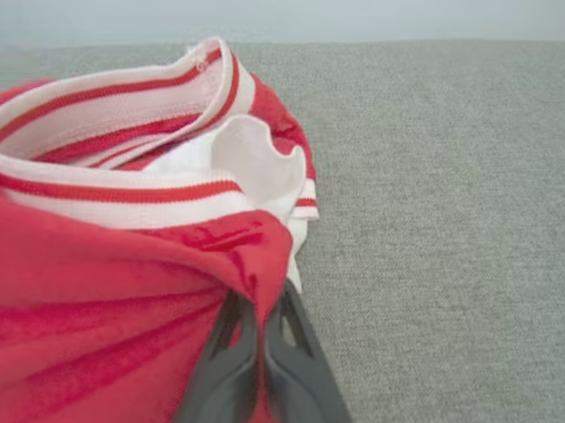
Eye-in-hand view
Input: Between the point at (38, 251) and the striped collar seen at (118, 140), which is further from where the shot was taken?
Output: The striped collar seen at (118, 140).
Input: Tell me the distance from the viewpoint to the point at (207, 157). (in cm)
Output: 12.5 centimetres.
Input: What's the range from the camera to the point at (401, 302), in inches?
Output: 6.3 inches.
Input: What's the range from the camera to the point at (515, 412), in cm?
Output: 13.6 centimetres.
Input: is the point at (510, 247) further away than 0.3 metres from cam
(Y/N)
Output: N.
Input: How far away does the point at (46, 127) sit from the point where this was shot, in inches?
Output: 5.6 inches.
